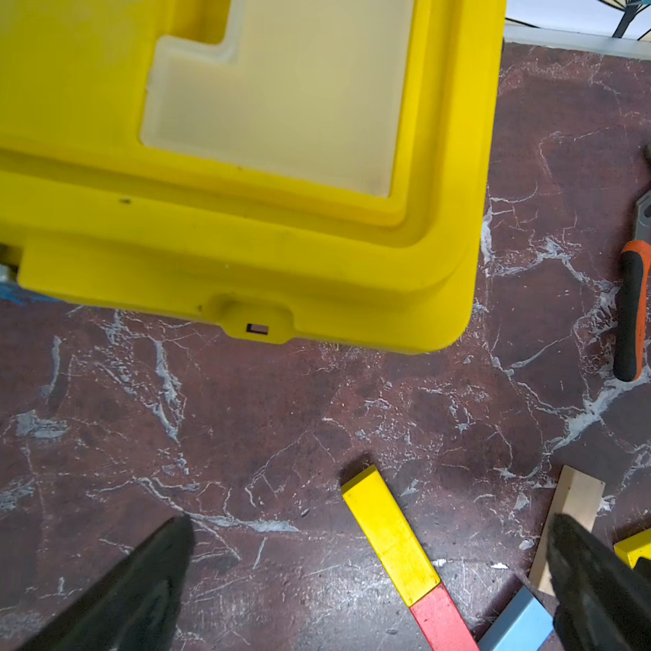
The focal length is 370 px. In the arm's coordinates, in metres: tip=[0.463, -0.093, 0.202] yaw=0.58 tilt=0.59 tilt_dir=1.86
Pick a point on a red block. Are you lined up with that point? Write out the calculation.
Red block: pixel (435, 613)
Spot straight below the gripper: (322, 420)
Offset right in the image ≈ 0.082 m
Offset up in the image ≈ -0.129 m
Image right, in the arm's axes = (cos(yaw), sin(yaw)) = (cos(0.58), sin(0.58)) = (0.836, 0.548)
Image up, in the arm's axes = (-sin(yaw), cos(yaw)) = (-0.548, 0.836)
Move = offset right * image right + offset up * image up = 0.082 * (0.836, 0.548) + (-0.129) * (-0.548, 0.836) = (0.139, -0.063) m
New position = tip + move = (0.463, -0.093) + (0.139, -0.063) = (0.602, -0.156) m
Length of the move = sqrt(0.139^2 + (-0.063)^2) = 0.153 m
Lined up (within 0.02 m)? 0.153 >= 0.02, so no
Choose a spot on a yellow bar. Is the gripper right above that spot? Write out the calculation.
Yellow bar: pixel (367, 496)
Spot straight below the gripper: (322, 420)
Offset right in the image ≈ 0.031 m
Offset up in the image ≈ -0.048 m
Image right, in the arm's axes = (cos(yaw), sin(yaw)) = (cos(0.58), sin(0.58)) = (0.836, 0.548)
Image up, in the arm's axes = (-sin(yaw), cos(yaw)) = (-0.548, 0.836)
Move = offset right * image right + offset up * image up = 0.031 * (0.836, 0.548) + (-0.048) * (-0.548, 0.836) = (0.052, -0.023) m
New position = tip + move = (0.463, -0.093) + (0.052, -0.023) = (0.515, -0.116) m
Length of the move = sqrt(0.052^2 + (-0.023)^2) = 0.057 m
Lined up (within 0.02 m)? 0.057 >= 0.02, so no
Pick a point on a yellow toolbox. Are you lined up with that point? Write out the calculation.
Yellow toolbox: pixel (197, 170)
Spot straight below the gripper: (322, 420)
Offset right in the image ≈ -0.046 m
Offset up in the image ≈ 0.089 m
Image right, in the arm's axes = (cos(yaw), sin(yaw)) = (cos(0.58), sin(0.58)) = (0.836, 0.548)
Image up, in the arm's axes = (-sin(yaw), cos(yaw)) = (-0.548, 0.836)
Move = offset right * image right + offset up * image up = -0.046 * (0.836, 0.548) + 0.089 * (-0.548, 0.836) = (-0.087, 0.049) m
New position = tip + move = (0.463, -0.093) + (-0.087, 0.049) = (0.376, -0.044) m
Length of the move = sqrt((-0.087)^2 + 0.049^2) = 0.100 m
Lined up (within 0.02 m)? 0.100 >= 0.02, so no
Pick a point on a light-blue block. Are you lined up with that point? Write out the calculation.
Light-blue block: pixel (522, 627)
Spot straight below the gripper: (322, 420)
Offset right in the image ≈ 0.149 m
Offset up in the image ≈ -0.144 m
Image right, in the arm's axes = (cos(yaw), sin(yaw)) = (cos(0.58), sin(0.58)) = (0.836, 0.548)
Image up, in the arm's axes = (-sin(yaw), cos(yaw)) = (-0.548, 0.836)
Move = offset right * image right + offset up * image up = 0.149 * (0.836, 0.548) + (-0.144) * (-0.548, 0.836) = (0.203, -0.039) m
New position = tip + move = (0.463, -0.093) + (0.203, -0.039) = (0.666, -0.132) m
Length of the move = sqrt(0.203^2 + (-0.039)^2) = 0.207 m
Lined up (within 0.02 m)? 0.207 >= 0.02, so no
